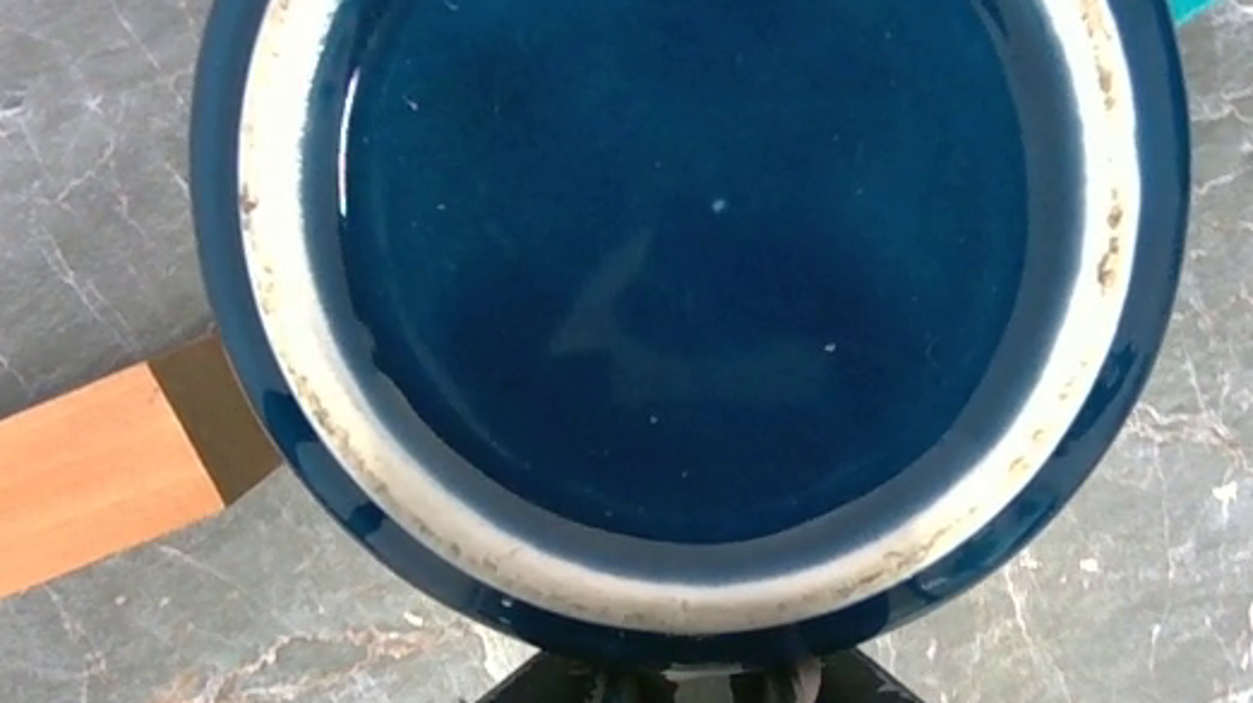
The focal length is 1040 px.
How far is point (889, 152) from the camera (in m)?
0.081
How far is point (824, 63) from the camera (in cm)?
8.1
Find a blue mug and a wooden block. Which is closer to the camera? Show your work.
Blue mug: at (690, 147), depth ≈ 8.2 cm
Wooden block: at (118, 464), depth ≈ 15.0 cm
Compare the depths: 8.2 < 15.0
Closer: blue mug
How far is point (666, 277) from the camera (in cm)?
8.4
